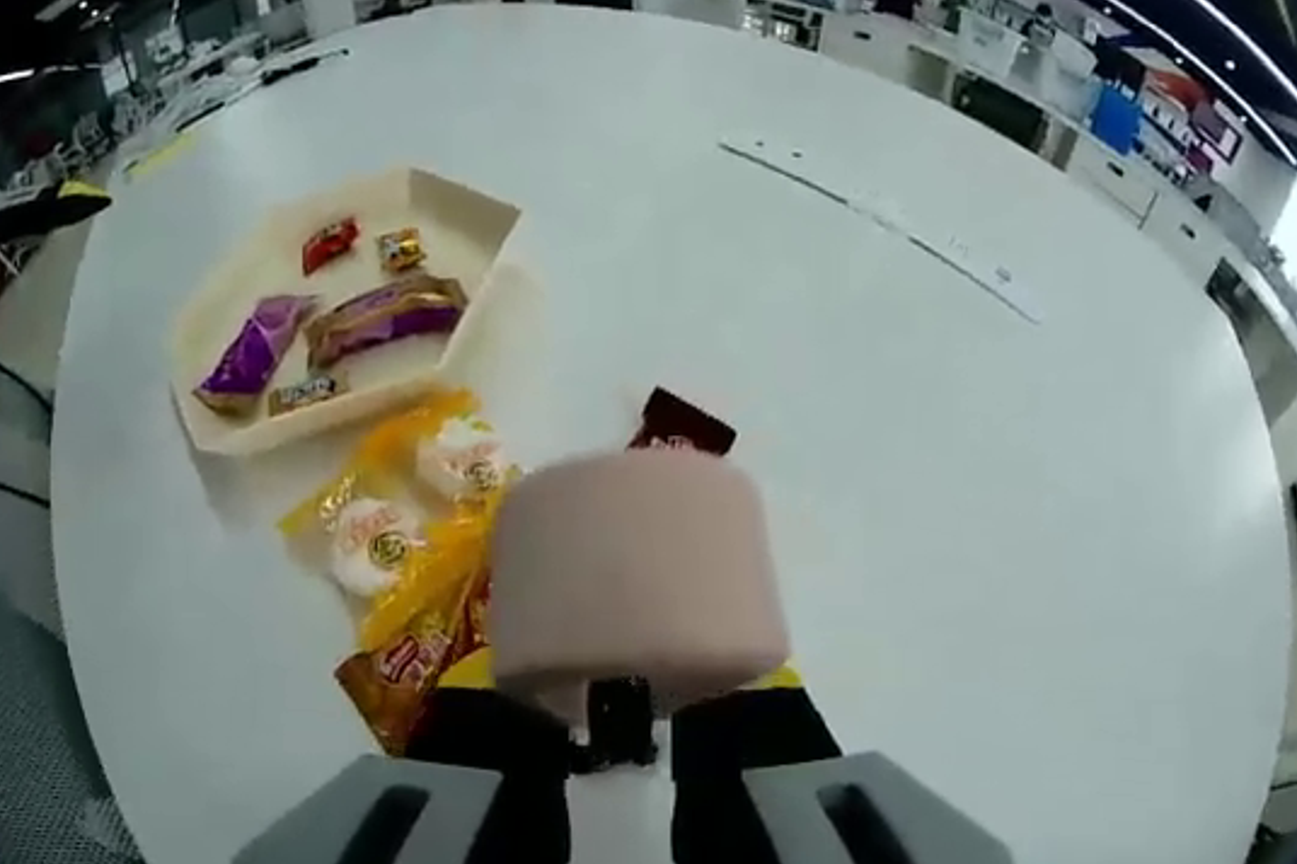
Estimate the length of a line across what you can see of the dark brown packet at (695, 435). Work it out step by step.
Actual span ≈ 3.6 cm
Edges: (643, 416), (729, 448)
Span in the image = √((729 - 643)² + (448 - 416)²) = 92 px
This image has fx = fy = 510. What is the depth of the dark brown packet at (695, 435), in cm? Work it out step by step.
Distance from the camera = focal length · actual span / span in the image = 510 · 3.6 / 92 = 20.0 cm
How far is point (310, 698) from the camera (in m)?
0.135
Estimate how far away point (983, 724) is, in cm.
13.1
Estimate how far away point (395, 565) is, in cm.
15.2
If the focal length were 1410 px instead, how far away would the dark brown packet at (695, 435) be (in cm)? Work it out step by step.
Distance from the camera = focal length · actual span / span in the image = 1410 · 3.6 / 92 = 55.2 cm
